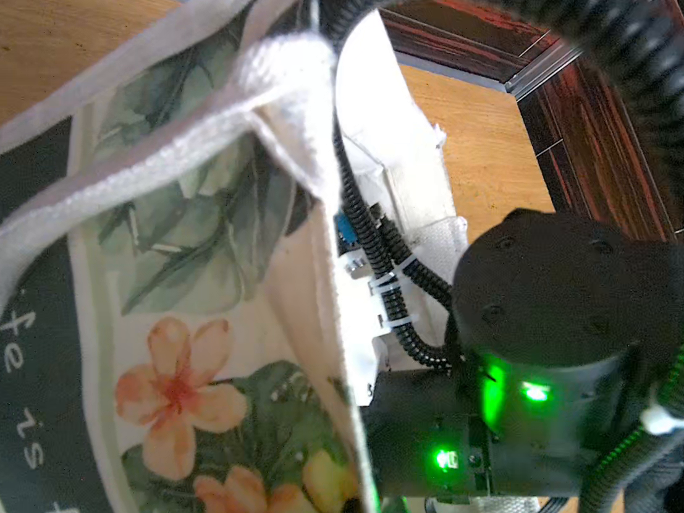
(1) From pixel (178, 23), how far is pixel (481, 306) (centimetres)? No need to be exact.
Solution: 11 centimetres
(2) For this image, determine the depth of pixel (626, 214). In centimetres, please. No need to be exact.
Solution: 73 centimetres
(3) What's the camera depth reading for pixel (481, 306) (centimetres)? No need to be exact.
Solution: 12 centimetres
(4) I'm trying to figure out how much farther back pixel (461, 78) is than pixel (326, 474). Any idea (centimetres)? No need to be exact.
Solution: 66 centimetres
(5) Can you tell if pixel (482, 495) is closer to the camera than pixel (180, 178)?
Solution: No
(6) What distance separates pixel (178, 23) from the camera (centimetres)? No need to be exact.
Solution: 12 centimetres
